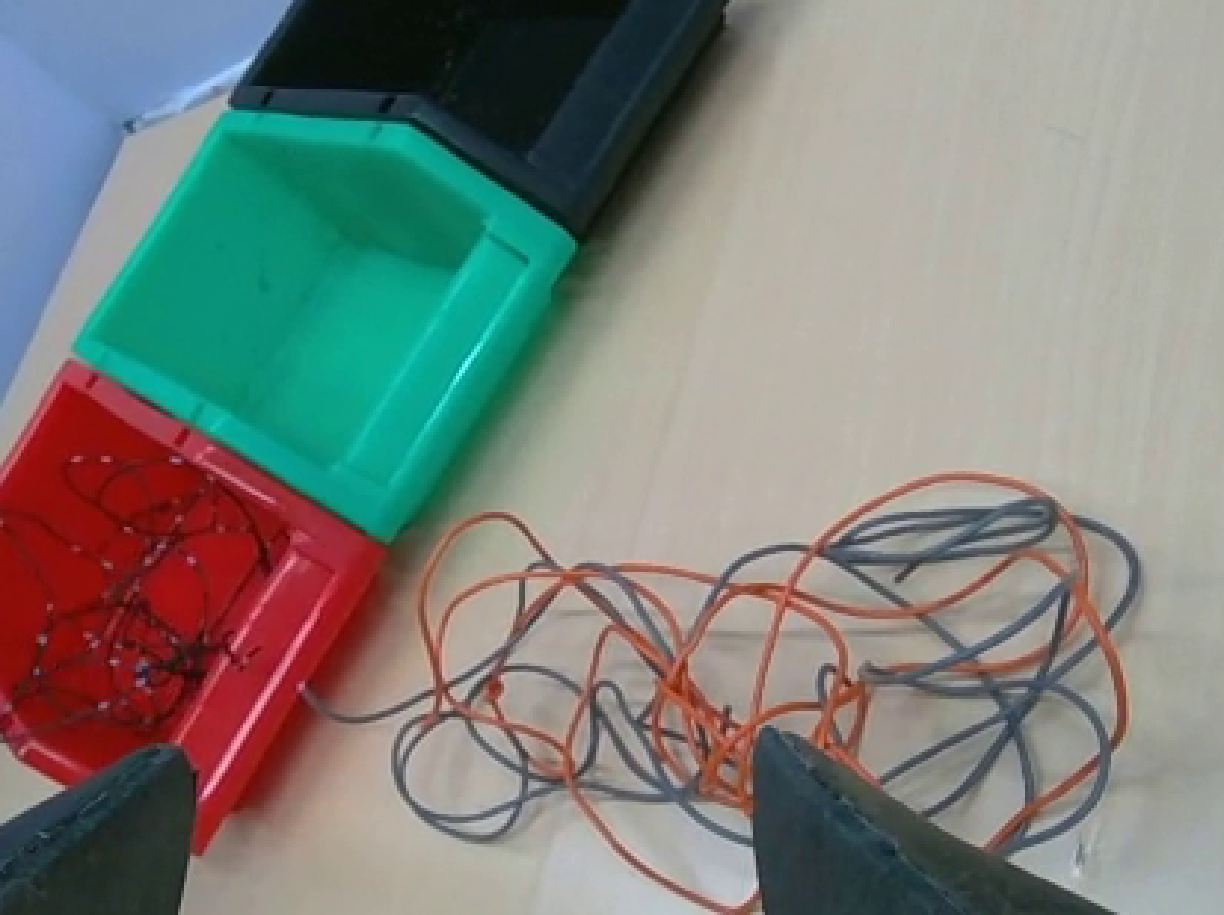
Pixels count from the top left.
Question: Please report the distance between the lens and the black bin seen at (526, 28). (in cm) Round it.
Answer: 50 centimetres

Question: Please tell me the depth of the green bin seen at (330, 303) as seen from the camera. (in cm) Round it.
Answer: 51 centimetres

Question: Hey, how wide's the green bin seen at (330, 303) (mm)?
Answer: 120 millimetres

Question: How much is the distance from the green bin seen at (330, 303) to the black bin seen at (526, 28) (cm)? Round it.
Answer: 15 centimetres

